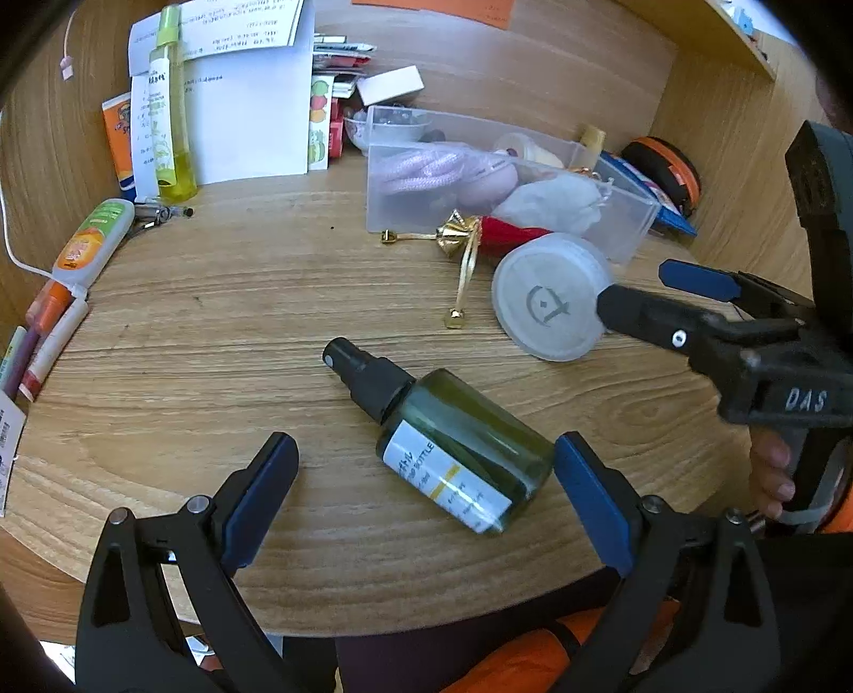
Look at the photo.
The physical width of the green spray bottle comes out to 39 millimeters.
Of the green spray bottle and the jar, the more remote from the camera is the jar.
